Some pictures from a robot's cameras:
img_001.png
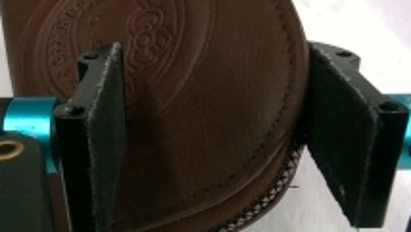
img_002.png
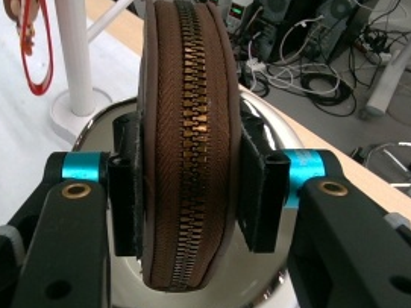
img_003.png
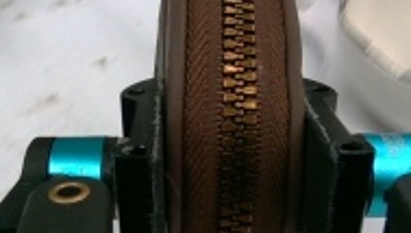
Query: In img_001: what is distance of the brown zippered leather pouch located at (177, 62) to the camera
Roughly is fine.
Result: 109mm
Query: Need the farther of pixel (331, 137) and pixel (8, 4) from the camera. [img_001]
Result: pixel (8, 4)
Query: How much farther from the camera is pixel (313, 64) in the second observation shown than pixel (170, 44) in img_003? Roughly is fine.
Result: 1475mm
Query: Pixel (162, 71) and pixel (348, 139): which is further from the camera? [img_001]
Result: pixel (162, 71)
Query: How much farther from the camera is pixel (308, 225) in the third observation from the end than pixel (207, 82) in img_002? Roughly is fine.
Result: 32mm
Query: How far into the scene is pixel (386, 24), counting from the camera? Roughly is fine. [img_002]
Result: 1814mm
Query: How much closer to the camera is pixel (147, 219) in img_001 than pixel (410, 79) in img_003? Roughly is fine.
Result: 97mm
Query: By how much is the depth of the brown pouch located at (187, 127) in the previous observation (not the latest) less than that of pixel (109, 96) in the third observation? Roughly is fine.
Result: 239mm
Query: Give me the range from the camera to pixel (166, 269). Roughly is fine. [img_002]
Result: 103mm
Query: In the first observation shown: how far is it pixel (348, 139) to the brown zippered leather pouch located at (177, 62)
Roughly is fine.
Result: 47mm
